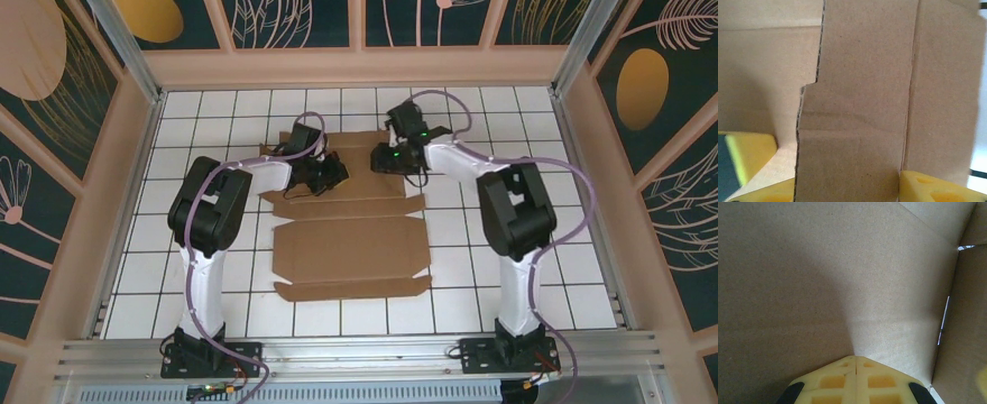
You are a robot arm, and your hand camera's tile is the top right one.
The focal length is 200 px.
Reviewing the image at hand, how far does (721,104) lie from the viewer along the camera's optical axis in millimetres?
186

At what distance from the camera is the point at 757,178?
0.558 feet

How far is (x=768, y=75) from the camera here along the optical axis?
168mm

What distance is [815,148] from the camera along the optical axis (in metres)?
0.061

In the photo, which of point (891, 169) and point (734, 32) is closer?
point (891, 169)

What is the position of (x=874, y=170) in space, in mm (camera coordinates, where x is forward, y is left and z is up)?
(78, -9, -28)

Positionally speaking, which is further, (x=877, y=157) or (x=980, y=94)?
(x=980, y=94)

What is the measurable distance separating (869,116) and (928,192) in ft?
0.114

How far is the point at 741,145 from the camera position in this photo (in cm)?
12.8

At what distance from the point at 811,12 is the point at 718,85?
0.115 metres

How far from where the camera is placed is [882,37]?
82mm

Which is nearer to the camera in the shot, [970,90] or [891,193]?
[891,193]

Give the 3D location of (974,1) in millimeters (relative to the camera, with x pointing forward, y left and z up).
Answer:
(114, -71, 58)

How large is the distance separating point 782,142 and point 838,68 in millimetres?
116

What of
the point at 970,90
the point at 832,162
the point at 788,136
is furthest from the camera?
the point at 788,136

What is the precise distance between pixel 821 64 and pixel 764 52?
0.417 feet

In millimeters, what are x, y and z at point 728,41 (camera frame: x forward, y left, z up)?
(186, 116, 55)

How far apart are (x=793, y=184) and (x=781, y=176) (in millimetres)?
98

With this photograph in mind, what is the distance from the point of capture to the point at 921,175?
0.265ft

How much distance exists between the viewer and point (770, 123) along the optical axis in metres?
0.166

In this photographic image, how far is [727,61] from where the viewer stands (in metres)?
0.185

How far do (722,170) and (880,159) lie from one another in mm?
103

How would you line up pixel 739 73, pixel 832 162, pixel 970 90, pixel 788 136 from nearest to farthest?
pixel 832 162
pixel 970 90
pixel 788 136
pixel 739 73
